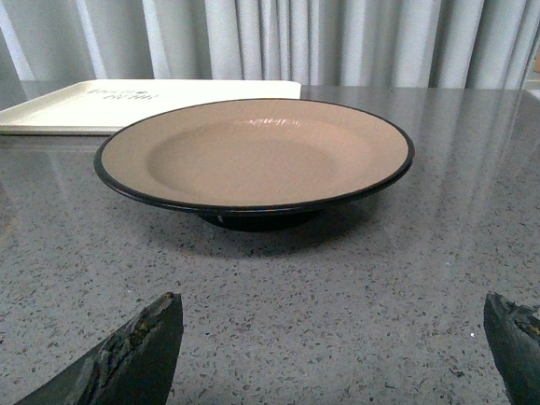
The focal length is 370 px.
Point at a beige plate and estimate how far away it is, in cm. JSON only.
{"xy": [252, 150], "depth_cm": 33.5}
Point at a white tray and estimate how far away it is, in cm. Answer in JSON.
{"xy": [136, 105], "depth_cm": 54.6}
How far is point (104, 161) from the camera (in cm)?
24.5
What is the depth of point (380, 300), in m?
0.196
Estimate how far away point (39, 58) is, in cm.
71.8
